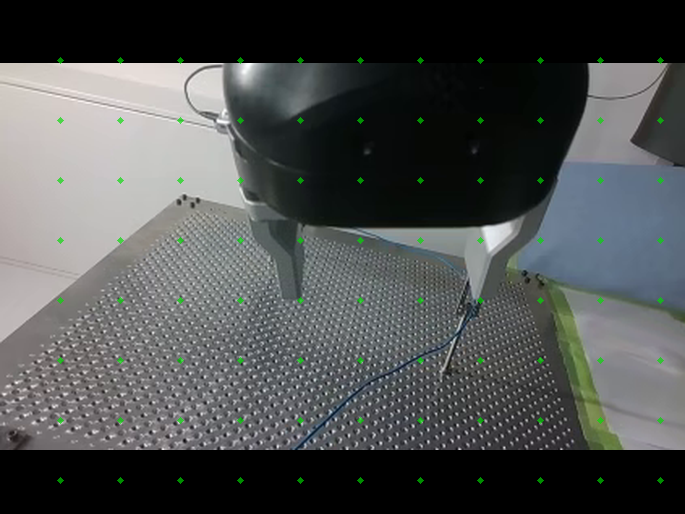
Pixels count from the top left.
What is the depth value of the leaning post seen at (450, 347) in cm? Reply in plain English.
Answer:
Around 72.6 centimetres.
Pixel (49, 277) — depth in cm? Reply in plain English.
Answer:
The depth is 188.7 centimetres.
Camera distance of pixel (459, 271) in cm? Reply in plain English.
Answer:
103.3 centimetres from the camera.
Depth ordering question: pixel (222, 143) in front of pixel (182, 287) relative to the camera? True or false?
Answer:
False.
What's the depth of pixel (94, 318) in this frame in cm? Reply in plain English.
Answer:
71.1 centimetres from the camera.
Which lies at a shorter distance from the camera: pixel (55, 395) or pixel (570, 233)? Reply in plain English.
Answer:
Pixel (55, 395), by the look of it.
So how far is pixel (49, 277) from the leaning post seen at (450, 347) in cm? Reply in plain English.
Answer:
Estimated: 172.3 centimetres.
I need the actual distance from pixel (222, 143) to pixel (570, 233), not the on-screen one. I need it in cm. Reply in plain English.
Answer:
Estimated: 103.6 centimetres.
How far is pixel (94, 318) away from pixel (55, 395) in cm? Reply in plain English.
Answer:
roughly 15.3 centimetres
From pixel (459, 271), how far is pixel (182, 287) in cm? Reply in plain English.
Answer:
About 55.5 centimetres, straight-line.
